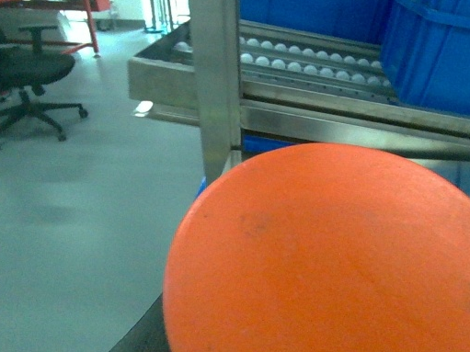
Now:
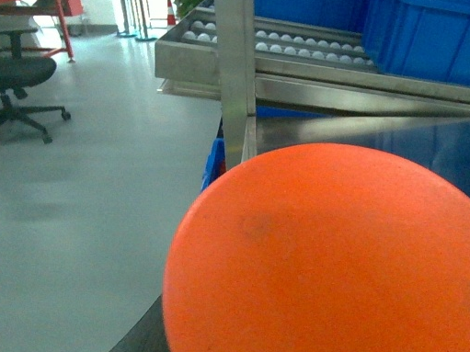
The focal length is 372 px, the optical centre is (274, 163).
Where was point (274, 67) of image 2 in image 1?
[266, 92]
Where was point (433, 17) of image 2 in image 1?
[463, 37]
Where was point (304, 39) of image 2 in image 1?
[315, 52]
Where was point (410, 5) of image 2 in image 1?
[434, 22]
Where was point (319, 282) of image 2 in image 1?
moved
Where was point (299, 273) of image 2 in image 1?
moved
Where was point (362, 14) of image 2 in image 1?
[385, 23]
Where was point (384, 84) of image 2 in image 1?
[397, 116]
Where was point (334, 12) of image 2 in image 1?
[352, 21]
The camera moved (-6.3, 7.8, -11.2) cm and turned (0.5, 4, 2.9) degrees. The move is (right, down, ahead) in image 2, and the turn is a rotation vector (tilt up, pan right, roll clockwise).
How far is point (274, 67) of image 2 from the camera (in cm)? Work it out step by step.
Match in image 1: (266, 92)
Lens distortion: small
Corrected for the turn = (266, 92) rotated by (-0.5, -4, -2.9) degrees = (236, 96)
Parallax in x = 236 - 274 = -38 px
Pixels from centre = 236 - 274 = -38 px
Depth = (focal length * move right - pixels from centre * move ahead) / parallax = (372 * (-6.3) - (-38) * (-11.2)) / (-38) = (-2343.6 - 425.6) / (-38) = -2769.2 / (-38) = 72.9 cm
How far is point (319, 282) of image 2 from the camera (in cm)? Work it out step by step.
Match in image 1: it moved, so can't triangulate
Estimated depth ~ 6.1 cm
